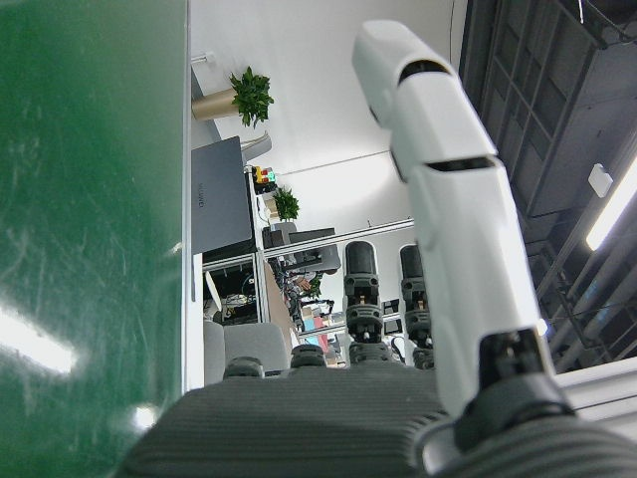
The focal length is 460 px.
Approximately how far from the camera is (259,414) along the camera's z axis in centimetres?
13.2

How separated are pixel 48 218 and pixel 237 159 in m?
0.961

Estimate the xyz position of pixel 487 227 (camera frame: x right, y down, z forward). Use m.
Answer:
(0.056, -0.005, 0.155)

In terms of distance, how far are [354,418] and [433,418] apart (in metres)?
0.023

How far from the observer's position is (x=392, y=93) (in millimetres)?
185

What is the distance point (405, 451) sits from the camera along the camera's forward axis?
0.117m

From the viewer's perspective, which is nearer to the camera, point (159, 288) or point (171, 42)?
point (159, 288)

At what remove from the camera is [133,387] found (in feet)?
0.796

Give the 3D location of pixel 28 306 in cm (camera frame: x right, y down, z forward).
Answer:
(-11.6, 2.5, 18.2)

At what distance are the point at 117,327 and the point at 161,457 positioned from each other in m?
0.135

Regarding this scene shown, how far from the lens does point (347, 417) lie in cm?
13.3

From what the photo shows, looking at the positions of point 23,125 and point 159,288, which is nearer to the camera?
point 23,125

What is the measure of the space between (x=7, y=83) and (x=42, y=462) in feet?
0.531

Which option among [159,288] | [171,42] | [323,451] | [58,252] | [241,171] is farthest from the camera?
[241,171]

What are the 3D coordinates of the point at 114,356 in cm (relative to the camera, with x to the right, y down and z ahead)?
(-10.3, 5.7, 23.3)

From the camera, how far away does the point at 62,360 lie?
0.633 feet

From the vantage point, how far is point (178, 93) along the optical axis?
18.13 inches

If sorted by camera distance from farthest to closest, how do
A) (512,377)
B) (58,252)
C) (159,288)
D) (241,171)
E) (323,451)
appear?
(241,171) > (159,288) > (58,252) > (512,377) > (323,451)

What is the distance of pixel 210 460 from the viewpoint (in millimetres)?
120

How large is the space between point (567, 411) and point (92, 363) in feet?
0.639

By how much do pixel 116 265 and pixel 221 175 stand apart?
90.7 cm

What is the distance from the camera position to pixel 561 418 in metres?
0.141

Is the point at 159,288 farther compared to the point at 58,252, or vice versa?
the point at 159,288
